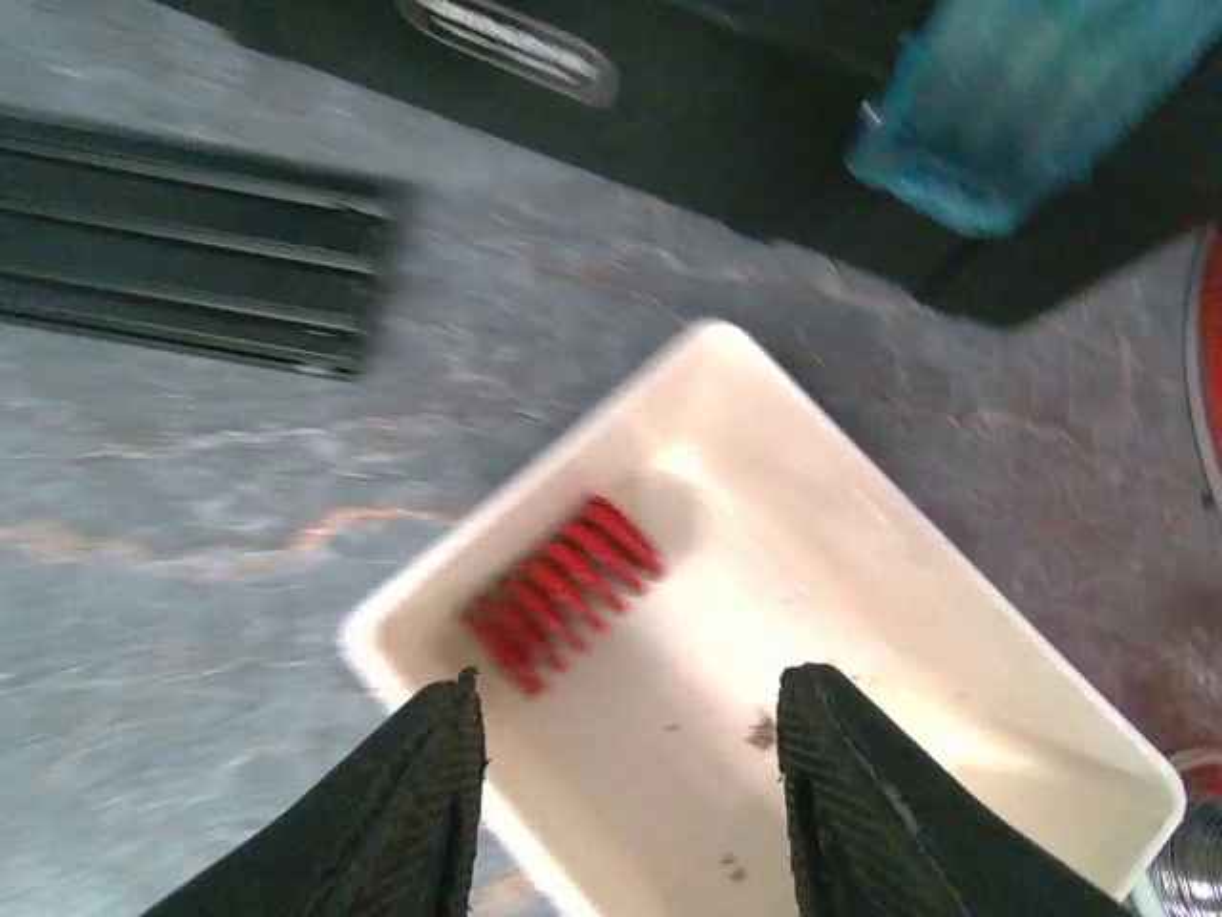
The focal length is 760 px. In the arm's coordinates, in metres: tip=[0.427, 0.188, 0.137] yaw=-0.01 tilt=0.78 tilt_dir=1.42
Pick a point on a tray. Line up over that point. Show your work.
Tray: at (917, 633)
Spot straight below the gripper: (543, 717)
Gap right in the image ≈ 0.097 m
Gap up in the image ≈ 0.021 m
Image right, in the arm's axes = (cos(yaw), sin(yaw)) = (cos(-0.01), sin(-0.01)) = (1.000, -0.010)
Image up, in the arm's axes = (-sin(yaw), cos(yaw)) = (0.010, 1.000)
Move = gap right · image right + gap up · image up = 0.097 · (1.000, -0.010) + 0.021 · (0.010, 1.000) = (0.097, 0.020) m
Target = tip + move = (0.427, 0.188) + (0.097, 0.020) = (0.524, 0.208) m
Length of the move = √(0.097² + 0.020²) = 0.099 m
Lined up to begin with (within 0.02 m)? 0.099 ≥ 0.02, so no
